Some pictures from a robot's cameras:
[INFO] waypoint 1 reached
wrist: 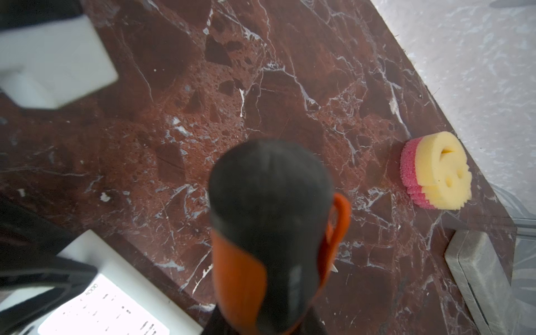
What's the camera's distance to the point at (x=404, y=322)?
approximately 24.1 centimeters

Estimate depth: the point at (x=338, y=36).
approximately 25.5 centimeters

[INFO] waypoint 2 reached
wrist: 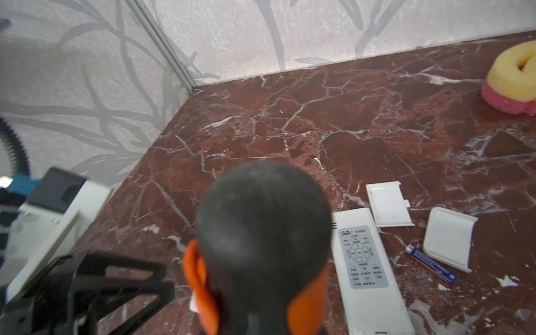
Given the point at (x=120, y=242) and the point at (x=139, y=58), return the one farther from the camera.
the point at (x=139, y=58)

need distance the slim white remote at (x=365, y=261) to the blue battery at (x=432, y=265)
approximately 6.2 centimeters

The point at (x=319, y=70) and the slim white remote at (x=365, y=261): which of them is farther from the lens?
the point at (x=319, y=70)

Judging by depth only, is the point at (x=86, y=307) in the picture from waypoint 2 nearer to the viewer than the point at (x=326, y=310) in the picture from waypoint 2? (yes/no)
yes

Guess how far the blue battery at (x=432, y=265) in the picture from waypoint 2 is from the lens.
approximately 19.1 centimeters

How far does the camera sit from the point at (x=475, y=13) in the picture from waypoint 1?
approximately 27.4 centimeters

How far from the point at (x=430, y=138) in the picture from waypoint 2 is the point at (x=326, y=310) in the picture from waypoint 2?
approximately 26.1 centimeters

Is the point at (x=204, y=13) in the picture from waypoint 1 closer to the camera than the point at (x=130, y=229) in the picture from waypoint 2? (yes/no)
yes

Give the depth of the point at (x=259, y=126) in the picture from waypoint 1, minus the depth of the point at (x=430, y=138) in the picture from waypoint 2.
-8.2 centimeters

